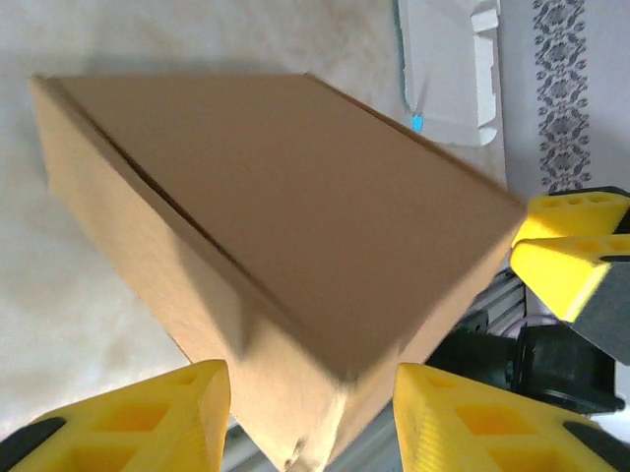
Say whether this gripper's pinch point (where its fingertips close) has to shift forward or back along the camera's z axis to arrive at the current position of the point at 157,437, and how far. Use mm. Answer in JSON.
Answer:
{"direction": "back", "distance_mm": 35}

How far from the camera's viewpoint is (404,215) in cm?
14.4

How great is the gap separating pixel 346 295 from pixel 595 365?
0.361 m

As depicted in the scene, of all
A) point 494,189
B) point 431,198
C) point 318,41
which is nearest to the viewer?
point 431,198

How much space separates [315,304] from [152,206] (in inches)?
2.11

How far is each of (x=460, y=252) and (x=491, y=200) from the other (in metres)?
0.052

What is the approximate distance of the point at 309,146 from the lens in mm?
162

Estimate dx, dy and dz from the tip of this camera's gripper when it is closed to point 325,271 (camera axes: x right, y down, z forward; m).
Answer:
(0.004, -0.025, 0.016)

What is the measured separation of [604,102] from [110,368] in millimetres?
741

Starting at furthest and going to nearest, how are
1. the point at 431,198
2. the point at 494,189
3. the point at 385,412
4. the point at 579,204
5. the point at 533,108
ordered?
the point at 533,108, the point at 385,412, the point at 579,204, the point at 494,189, the point at 431,198

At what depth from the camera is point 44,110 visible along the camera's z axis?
0.137m

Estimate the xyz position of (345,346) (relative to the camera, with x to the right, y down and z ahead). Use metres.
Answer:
(0.009, 0.026, 0.094)

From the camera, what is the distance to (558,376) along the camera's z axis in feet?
1.169

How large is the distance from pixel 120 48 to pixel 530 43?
27.69 inches

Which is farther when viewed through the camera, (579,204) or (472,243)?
(579,204)

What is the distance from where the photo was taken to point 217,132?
0.485 ft

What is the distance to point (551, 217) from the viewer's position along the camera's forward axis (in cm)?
20.8

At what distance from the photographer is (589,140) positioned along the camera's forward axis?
2.005 ft

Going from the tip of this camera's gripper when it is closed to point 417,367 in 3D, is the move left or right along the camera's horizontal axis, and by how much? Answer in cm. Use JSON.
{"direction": "right", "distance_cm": 2.3}

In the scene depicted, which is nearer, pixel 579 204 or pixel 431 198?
pixel 431 198

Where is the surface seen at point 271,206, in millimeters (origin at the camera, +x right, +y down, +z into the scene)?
(-12, -10, 124)

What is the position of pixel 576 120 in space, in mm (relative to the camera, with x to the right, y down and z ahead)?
(434, -193, 620)

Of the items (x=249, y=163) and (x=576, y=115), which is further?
(x=576, y=115)

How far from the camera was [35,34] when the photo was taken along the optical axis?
6.49 inches

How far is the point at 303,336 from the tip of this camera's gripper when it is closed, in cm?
1.1

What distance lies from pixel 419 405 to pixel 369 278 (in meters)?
0.044

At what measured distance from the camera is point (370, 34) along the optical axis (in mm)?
352
